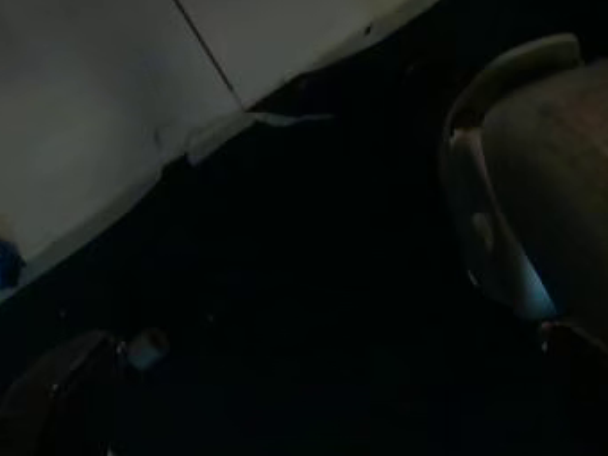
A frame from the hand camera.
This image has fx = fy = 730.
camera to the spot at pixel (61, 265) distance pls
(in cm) about 62.4cm
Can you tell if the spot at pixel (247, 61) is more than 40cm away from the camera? yes
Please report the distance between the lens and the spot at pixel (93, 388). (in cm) about 9.4cm
